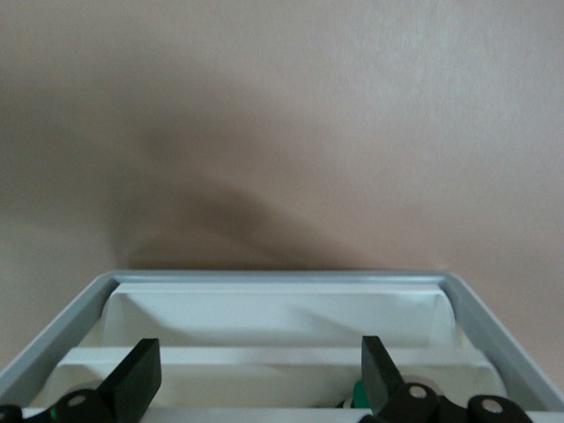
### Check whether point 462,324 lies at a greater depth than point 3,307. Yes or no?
no

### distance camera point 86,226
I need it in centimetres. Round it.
27 cm

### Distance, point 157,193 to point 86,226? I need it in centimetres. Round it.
7 cm

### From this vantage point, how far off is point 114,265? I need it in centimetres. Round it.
28 cm

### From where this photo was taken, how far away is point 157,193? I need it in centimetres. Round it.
25 cm

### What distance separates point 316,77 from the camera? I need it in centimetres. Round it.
22 cm

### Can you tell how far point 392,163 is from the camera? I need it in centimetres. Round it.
24 cm

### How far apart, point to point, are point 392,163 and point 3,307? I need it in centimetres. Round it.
36 cm

